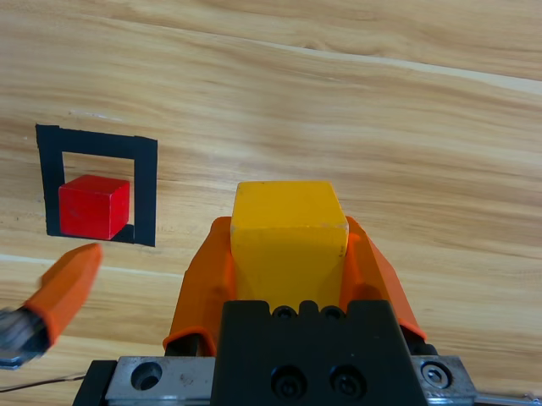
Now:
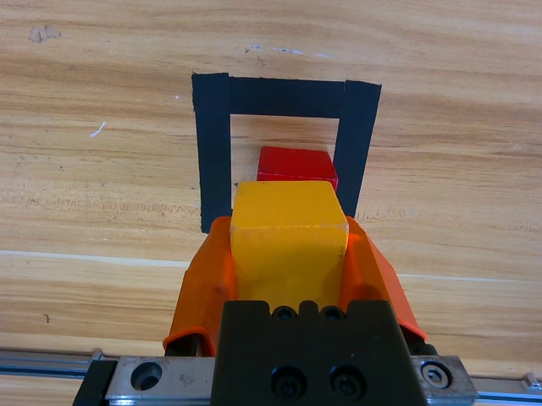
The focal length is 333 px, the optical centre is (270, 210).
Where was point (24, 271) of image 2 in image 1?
out of view
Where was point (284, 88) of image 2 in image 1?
[95, 137]
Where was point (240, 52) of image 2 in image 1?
[65, 114]
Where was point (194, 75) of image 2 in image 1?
[37, 125]
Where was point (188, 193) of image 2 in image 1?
[36, 204]
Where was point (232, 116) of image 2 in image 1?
[63, 153]
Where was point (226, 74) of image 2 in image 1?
[57, 126]
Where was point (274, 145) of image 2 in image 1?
[93, 174]
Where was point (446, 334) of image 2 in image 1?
hidden
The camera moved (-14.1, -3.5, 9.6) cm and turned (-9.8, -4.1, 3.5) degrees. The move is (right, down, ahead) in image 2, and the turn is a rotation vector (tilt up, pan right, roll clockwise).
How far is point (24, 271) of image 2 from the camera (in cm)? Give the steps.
Same point in image 1: out of view, so can't triangulate
Depth ≈ 25.3 cm
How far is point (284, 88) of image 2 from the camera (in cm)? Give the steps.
Same point in image 1: (95, 137)
Lens distortion: small
Corrected for the turn = (95, 137) rotated by (9.8, 4.1, -3.5) degrees = (111, 89)
Shift in x = 111 − 284 = -173 px
Pixels from centre = 111 − 270 = -159 px
Depth = (focal length × move right − pixels from centre × move ahead) ÷ shift = (333 × (-14.1) − (-159) × 9.6) ÷ (-173) = (-4695.3 − (-1526.4)) ÷ (-173) = -3168.9 ÷ (-173) = 18.3 cm
